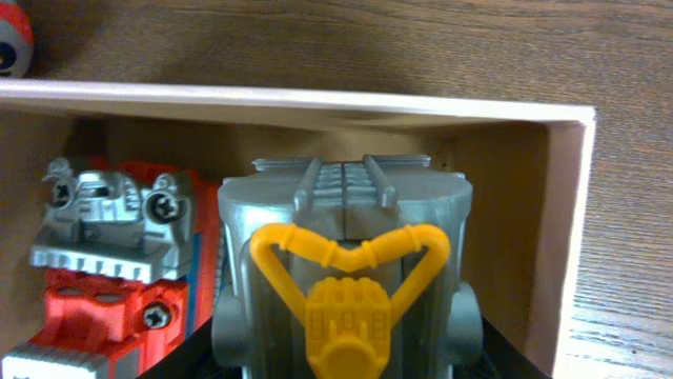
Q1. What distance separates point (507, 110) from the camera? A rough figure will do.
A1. It's roughly 7 cm from the lens.

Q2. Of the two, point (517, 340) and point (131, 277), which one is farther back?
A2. Point (131, 277) is deeper.

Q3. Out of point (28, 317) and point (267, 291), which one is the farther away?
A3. Point (28, 317) is further.

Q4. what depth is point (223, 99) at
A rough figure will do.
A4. About 8 cm.

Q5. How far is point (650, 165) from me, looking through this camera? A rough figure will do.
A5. About 17 cm from the camera.

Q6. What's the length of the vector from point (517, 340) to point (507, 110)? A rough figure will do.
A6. Estimated: 6 cm.

